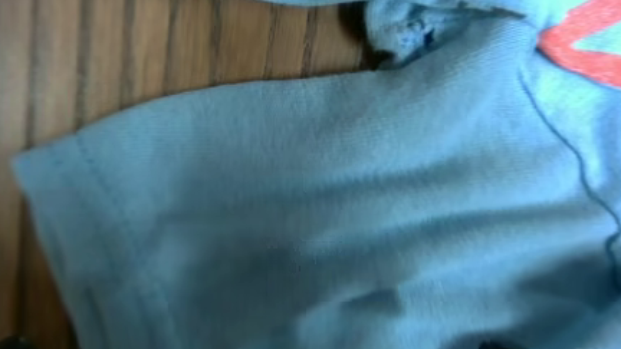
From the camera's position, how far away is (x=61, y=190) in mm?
95

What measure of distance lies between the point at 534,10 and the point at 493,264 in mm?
60

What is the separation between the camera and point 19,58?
9.0cm

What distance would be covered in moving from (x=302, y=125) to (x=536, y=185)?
2.38 inches

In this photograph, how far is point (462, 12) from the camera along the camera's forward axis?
109 millimetres

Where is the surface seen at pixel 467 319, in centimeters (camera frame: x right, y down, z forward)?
(4.0, 3.7, 12.3)

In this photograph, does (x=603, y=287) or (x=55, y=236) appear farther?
(x=603, y=287)

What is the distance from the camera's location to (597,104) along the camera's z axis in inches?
4.79

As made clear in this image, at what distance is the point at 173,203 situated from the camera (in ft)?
0.333

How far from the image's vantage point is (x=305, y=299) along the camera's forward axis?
11.2 centimetres

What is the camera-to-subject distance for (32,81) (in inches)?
3.58

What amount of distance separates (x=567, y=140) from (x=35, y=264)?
129 millimetres

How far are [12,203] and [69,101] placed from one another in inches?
1.01

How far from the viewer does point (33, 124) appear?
0.303 feet

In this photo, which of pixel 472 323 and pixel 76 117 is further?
pixel 472 323

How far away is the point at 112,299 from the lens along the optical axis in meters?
0.101

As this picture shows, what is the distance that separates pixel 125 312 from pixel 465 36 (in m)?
0.099

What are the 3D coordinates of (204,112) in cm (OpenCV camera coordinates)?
(-2.3, -1.3, 10.0)

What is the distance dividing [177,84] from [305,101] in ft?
0.093

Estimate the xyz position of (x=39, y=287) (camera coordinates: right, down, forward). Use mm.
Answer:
(-61, 26, 98)

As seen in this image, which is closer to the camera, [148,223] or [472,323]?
[148,223]
